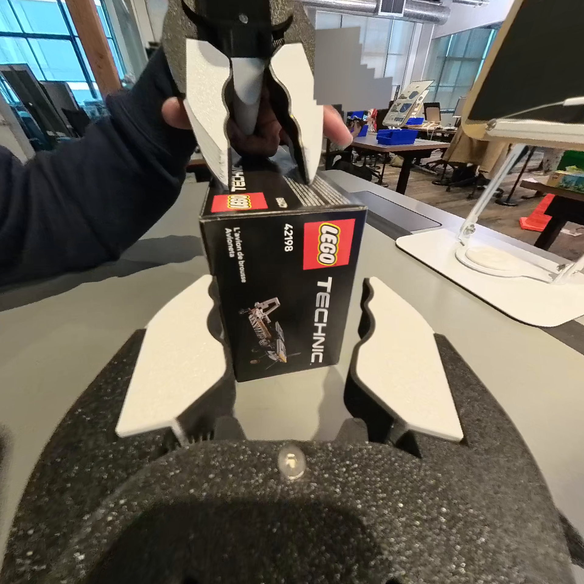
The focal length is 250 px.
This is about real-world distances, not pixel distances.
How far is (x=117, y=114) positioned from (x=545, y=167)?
453.9 centimetres

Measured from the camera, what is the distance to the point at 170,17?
15.2cm

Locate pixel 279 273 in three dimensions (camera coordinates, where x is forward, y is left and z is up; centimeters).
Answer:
(14.8, 0.8, 1.1)

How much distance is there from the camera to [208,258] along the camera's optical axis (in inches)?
5.26

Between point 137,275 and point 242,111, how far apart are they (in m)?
0.257

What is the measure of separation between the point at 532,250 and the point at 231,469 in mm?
521

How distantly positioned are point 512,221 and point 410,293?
3318 millimetres

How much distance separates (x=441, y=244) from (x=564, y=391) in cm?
25.3

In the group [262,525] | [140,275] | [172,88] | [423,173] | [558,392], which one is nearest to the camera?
[262,525]

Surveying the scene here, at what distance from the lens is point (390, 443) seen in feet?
0.214

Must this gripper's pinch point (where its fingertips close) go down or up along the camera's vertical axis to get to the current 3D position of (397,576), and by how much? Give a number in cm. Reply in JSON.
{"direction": "down", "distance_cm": 5.2}

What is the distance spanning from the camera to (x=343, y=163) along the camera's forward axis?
2.354m

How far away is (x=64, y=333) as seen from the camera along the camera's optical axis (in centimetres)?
25.4

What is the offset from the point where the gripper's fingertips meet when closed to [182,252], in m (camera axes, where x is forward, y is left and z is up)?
(0.249, 0.176, 0.056)

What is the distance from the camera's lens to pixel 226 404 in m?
0.075

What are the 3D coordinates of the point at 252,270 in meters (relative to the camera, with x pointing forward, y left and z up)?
(0.143, 0.023, 0.012)

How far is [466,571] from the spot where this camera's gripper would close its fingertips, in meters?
0.121

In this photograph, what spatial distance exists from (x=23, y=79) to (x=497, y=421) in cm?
211.6

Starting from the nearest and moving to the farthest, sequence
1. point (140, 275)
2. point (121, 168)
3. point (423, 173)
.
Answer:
point (121, 168), point (140, 275), point (423, 173)

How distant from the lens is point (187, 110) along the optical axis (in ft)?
0.492

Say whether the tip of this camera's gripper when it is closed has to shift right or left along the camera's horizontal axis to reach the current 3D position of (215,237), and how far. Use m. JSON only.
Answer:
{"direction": "left", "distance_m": 0.039}

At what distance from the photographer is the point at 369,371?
7.5 cm

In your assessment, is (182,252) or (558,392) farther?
(182,252)

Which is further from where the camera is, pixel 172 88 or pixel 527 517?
pixel 172 88

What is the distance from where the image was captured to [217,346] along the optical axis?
81 mm

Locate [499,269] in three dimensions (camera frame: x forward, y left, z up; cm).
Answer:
(32.3, -27.4, 3.0)
